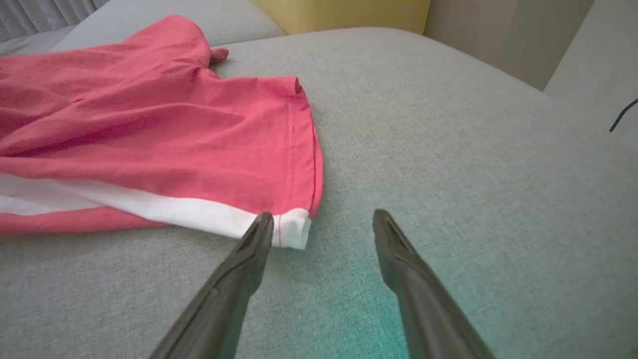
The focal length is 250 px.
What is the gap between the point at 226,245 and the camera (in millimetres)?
138

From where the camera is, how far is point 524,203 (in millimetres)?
152

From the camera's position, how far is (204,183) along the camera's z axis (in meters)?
0.147

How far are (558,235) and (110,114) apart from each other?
0.298 metres

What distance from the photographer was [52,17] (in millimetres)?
2323

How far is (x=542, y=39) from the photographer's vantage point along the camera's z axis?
1.606ft

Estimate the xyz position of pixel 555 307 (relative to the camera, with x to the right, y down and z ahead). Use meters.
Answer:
(0.113, 0.051, 0.112)

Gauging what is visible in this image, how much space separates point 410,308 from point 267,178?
110 millimetres

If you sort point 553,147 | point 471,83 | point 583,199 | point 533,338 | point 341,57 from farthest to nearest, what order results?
point 341,57
point 471,83
point 553,147
point 583,199
point 533,338

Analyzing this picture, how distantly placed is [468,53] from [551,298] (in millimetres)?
585

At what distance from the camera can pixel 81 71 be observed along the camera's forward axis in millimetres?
227

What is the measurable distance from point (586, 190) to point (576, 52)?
640 mm

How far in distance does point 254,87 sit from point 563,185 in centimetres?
23.9

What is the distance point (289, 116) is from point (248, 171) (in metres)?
0.062

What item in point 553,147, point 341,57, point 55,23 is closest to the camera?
point 553,147

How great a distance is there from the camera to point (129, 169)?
0.144 metres

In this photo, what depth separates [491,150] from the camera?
18.4 centimetres

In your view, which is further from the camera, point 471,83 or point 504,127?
point 471,83

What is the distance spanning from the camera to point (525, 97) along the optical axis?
0.236 meters

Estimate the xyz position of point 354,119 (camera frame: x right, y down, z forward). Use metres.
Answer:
(0.030, -0.068, 0.209)

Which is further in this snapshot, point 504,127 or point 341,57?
point 341,57

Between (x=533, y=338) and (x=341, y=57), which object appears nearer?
(x=533, y=338)

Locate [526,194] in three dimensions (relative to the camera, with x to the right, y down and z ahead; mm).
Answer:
(134, -4, 157)
